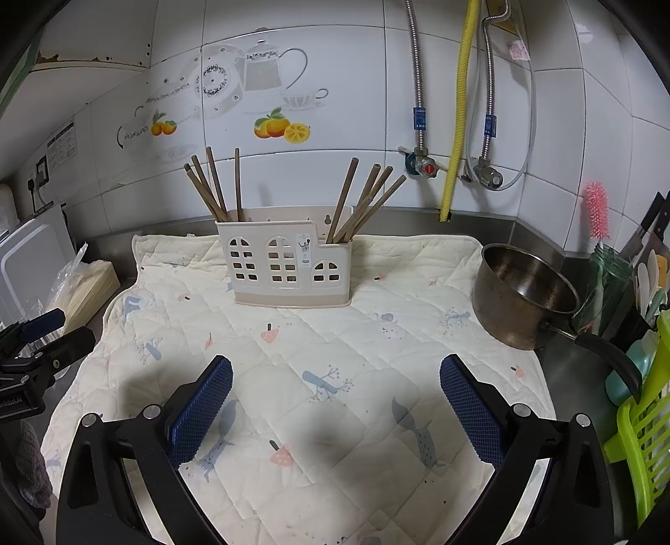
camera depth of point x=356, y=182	444 mm
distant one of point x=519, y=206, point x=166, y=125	Point x=519, y=206
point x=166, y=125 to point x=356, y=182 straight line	400 mm
